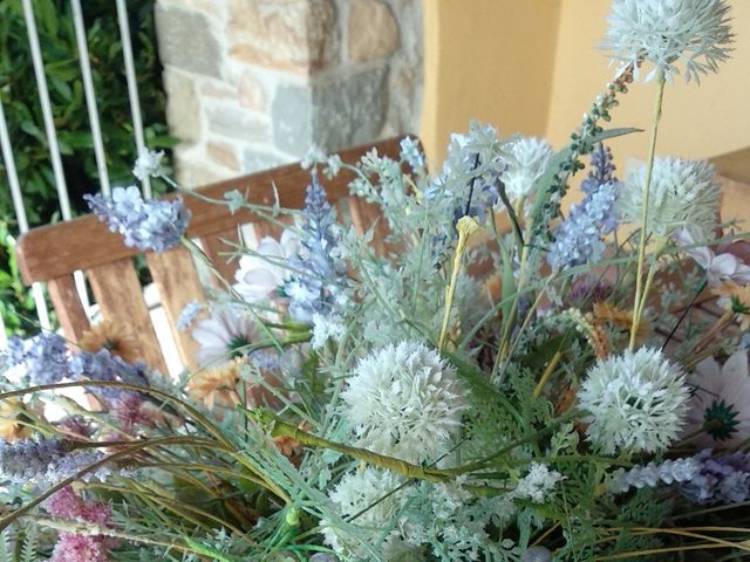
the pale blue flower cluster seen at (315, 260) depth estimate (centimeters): 70.0
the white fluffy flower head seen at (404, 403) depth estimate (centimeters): 57.7
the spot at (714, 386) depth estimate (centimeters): 71.1
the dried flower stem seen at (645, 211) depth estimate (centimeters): 63.3
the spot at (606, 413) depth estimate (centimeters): 62.3
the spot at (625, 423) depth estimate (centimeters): 61.9
